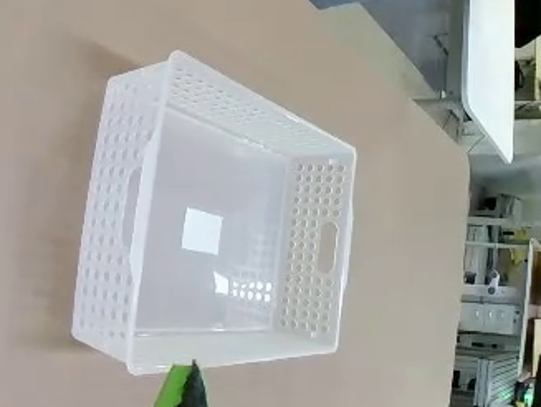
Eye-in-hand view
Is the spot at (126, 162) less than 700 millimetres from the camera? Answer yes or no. Yes.
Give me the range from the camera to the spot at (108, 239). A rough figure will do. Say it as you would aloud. Three hundred ninety-three millimetres.
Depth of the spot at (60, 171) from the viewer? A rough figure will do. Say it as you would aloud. Four hundred two millimetres.
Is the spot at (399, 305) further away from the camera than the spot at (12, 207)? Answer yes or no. Yes.
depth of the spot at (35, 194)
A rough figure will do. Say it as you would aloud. Three hundred eighty-five millimetres.
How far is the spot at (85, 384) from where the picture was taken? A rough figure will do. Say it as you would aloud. Four hundred twenty millimetres.
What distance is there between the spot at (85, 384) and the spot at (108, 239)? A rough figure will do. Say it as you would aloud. One hundred seventeen millimetres.
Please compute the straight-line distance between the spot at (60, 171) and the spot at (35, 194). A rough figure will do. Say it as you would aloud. Twenty-six millimetres.
